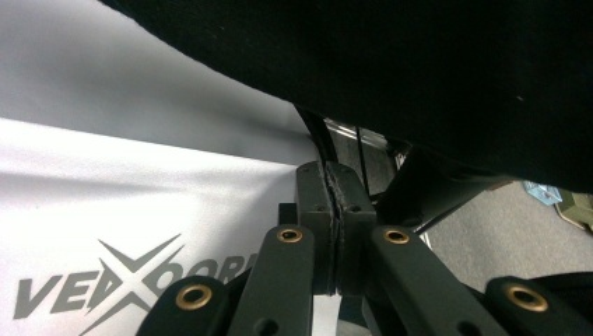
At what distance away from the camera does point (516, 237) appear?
1.548 metres

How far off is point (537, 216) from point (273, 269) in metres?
2.264

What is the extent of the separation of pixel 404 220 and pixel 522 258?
1.575 metres

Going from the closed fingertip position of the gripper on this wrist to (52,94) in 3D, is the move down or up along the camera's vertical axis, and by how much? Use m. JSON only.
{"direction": "up", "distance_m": 0.039}

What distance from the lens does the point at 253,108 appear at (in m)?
0.190

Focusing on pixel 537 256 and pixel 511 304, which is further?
pixel 537 256

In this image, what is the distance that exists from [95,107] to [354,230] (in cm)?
11.8

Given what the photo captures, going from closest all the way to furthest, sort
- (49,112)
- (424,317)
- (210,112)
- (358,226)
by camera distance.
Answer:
(424,317) < (358,226) < (49,112) < (210,112)

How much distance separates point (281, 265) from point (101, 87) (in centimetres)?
13.7

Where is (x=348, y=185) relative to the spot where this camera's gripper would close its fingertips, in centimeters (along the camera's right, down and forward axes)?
(0.7, -0.2, -1.5)

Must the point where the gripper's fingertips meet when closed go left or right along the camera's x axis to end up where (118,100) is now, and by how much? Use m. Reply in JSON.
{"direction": "left", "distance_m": 0.092}

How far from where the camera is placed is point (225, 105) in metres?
0.180

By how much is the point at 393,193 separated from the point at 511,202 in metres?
1.811

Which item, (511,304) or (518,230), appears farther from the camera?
(518,230)

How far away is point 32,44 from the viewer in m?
0.138

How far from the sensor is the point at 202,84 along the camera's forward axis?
0.585 ft

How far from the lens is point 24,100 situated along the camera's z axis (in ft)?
0.408

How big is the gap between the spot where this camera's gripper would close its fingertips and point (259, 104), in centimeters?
9.9

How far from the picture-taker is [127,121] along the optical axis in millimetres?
136

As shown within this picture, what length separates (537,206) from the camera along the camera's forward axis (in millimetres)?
1858

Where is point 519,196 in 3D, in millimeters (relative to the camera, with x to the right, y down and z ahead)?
(1345, 171, 1816)

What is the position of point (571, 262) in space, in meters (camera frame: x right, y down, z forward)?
(1.529, 0.524, 1.679)

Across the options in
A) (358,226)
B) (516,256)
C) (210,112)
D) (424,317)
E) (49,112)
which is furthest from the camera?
(516,256)

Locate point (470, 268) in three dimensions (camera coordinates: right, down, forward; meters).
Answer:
(0.716, 0.410, 1.240)

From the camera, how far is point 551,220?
6.061 feet

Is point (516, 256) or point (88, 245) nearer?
point (88, 245)
